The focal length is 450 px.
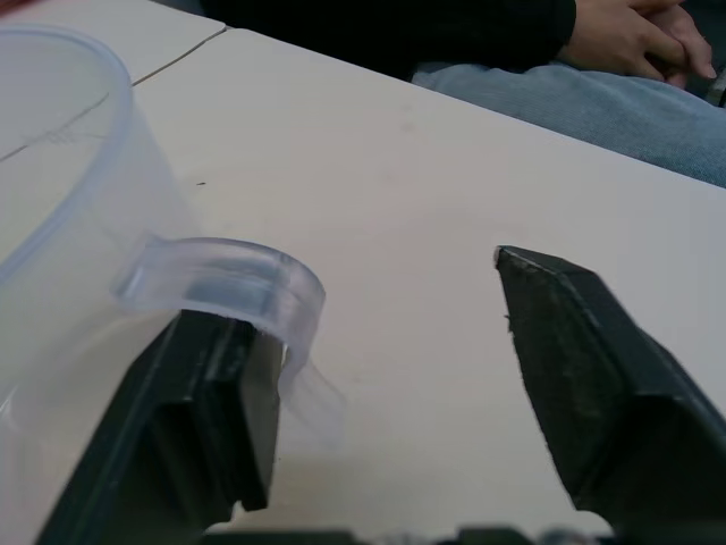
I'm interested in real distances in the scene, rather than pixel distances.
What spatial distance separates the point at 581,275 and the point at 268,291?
0.052m

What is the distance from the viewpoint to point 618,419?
6.0 cm

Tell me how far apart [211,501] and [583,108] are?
18.59 inches

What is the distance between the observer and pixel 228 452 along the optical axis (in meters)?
0.064

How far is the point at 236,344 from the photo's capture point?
0.209ft

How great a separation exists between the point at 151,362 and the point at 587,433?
0.064m

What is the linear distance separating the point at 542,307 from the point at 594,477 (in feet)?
0.090

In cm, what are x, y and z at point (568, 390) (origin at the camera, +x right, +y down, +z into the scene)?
(3.2, 1.9, 6.9)

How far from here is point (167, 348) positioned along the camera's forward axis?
64mm

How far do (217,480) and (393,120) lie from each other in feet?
0.770

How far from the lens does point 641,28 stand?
500 millimetres

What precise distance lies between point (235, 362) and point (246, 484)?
0.068ft

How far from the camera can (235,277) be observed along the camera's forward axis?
0.072m

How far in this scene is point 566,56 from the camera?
0.515 meters

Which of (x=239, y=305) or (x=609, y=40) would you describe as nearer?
(x=239, y=305)

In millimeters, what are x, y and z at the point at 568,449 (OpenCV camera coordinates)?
(33, 29, 70)

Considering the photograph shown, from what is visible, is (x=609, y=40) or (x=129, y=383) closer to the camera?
(x=129, y=383)

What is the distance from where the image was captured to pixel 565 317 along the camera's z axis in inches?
2.75

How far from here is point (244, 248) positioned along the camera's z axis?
76 millimetres

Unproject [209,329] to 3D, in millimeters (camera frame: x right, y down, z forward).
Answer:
(-23, 9, 65)
